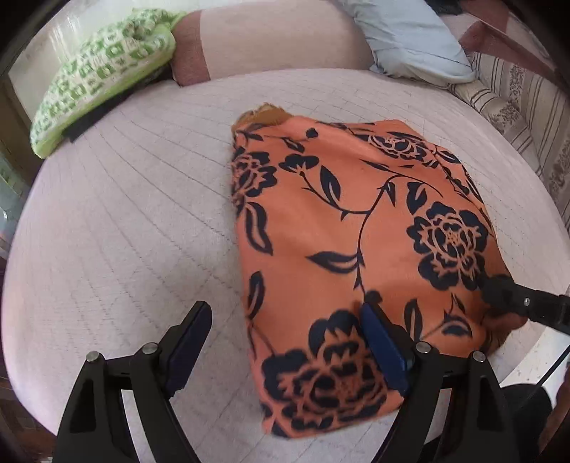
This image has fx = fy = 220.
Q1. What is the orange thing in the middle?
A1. a piece of fabric

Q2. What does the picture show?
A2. An orange floral cloth lies on a pale bed with pillows at the far end, and black gripper fingers reach in from the bottom and right.

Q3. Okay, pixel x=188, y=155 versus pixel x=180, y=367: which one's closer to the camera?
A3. pixel x=180, y=367

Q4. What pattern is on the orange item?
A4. It has dark flowers, leaves and stems on it.

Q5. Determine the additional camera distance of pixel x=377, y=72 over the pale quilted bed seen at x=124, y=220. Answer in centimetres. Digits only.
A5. 21.3

